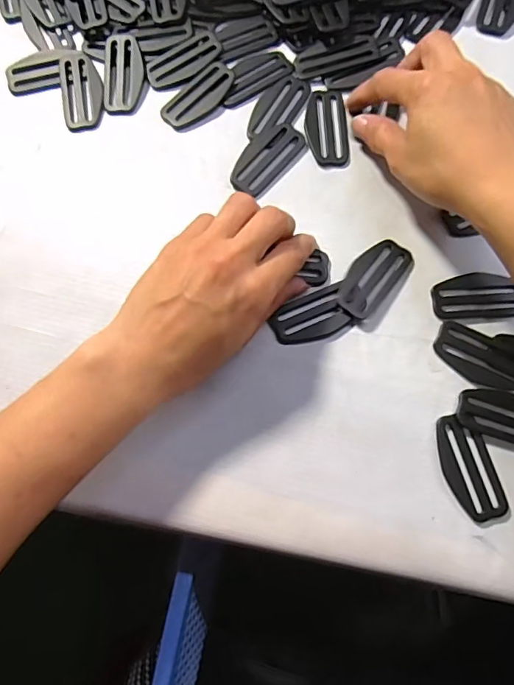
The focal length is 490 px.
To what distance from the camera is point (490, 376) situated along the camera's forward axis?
0.29m

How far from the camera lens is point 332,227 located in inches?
12.58

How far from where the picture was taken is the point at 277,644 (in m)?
0.37

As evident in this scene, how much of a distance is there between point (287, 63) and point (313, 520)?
313mm

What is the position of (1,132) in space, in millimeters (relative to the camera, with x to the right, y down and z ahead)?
(-182, -149, 345)

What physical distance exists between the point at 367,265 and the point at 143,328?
0.15m

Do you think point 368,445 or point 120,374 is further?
point 368,445

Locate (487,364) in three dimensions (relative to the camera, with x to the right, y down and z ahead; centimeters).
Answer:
(13.9, 1.3, 29.2)

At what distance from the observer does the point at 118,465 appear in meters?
0.29

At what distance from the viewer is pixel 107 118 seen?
344mm

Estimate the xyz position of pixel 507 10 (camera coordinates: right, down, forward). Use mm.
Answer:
(187, -248, 363)

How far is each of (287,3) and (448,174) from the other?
7.66 inches

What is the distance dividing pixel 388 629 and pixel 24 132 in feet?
1.47

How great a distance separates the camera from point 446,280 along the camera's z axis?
12.10 inches

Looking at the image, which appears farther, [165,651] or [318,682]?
[318,682]

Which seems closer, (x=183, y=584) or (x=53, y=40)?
(x=183, y=584)

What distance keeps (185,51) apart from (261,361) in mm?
239

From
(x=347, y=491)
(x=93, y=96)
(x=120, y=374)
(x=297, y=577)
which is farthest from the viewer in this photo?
(x=297, y=577)

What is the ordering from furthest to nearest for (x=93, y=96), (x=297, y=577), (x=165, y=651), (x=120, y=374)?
(x=297, y=577) → (x=93, y=96) → (x=165, y=651) → (x=120, y=374)

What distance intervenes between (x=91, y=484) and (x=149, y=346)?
3.96 inches

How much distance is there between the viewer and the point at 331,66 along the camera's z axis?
349 millimetres

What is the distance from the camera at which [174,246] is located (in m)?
0.26

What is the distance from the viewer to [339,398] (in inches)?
11.45
